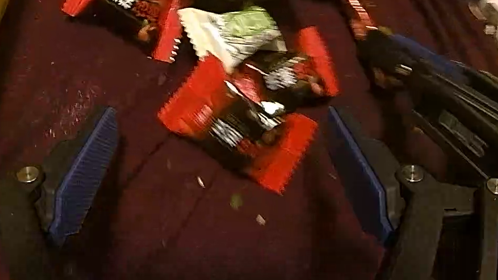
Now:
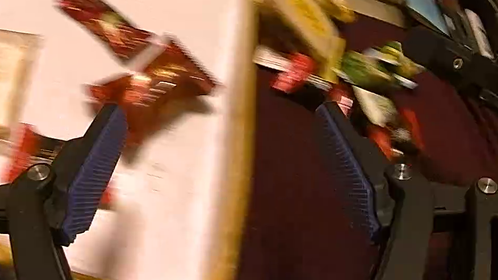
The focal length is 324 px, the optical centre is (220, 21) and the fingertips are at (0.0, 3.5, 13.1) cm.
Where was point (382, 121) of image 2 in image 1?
[232, 59]
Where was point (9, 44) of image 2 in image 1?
out of view
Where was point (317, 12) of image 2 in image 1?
out of view
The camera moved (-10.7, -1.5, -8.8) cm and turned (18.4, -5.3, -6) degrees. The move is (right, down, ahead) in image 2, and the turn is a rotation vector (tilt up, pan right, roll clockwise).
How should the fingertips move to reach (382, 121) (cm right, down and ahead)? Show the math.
Match in image 1: (232, 59)
Lens distortion: too large to triangulate
Depth ≈ 21.2 cm
Right of the camera ≈ 12.1 cm
Down from the camera ≈ 7.5 cm
Offset = (right, down, depth) − fingertips = (12.1, 7.5, 21.2) − (0.0, 3.5, 13.1) = (12.1, 4.0, 8.1) cm
Between the fingers? no
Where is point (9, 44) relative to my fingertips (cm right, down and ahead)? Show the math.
Match in image 1: out of view, so can't triangulate
Depth ≈ 18.9 cm
Right of the camera ≈ -14.6 cm
Down from the camera ≈ 1.6 cm
Offset = (right, down, depth) − fingertips = (-14.6, 1.6, 18.9) − (0.0, 3.5, 13.1) = (-14.6, -1.9, 5.8) cm
Between the fingers? no
